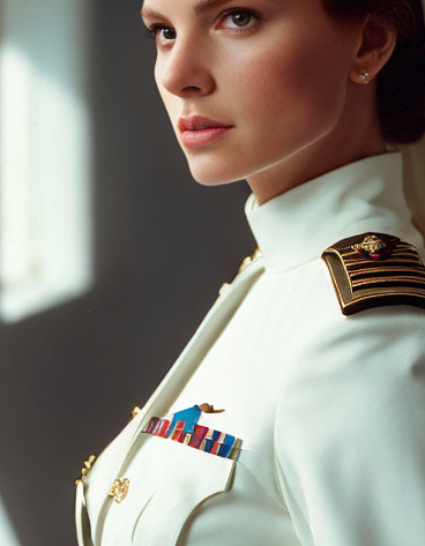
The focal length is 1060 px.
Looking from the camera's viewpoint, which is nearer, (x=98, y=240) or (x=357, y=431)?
(x=357, y=431)

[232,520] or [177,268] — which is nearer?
[232,520]

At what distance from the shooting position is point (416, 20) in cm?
105

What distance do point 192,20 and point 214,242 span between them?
2.07 ft

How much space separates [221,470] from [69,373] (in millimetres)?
698

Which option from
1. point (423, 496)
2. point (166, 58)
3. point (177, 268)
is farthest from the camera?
point (177, 268)

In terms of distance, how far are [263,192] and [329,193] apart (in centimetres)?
8

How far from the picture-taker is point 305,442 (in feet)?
2.83

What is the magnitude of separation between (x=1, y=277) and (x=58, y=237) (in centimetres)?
11

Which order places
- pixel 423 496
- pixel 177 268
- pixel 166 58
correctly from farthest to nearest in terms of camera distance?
pixel 177 268 > pixel 166 58 > pixel 423 496

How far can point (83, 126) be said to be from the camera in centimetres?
160

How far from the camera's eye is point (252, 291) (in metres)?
1.11

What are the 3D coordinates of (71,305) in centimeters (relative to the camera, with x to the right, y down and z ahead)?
(-21, 5, 160)

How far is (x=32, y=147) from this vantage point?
161cm

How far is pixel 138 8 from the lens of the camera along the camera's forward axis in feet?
5.22

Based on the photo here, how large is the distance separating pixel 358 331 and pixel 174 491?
0.73ft

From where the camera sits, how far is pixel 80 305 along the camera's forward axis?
1603 mm

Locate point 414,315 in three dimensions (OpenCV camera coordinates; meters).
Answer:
(0.17, 0.04, 0.90)

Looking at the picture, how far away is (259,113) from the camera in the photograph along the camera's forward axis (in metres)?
0.97

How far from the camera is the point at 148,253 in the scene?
63.0 inches

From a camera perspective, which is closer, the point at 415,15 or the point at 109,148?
the point at 415,15

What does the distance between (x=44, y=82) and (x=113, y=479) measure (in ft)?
2.51

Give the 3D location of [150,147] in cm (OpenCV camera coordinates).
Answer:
(-9, -19, 160)
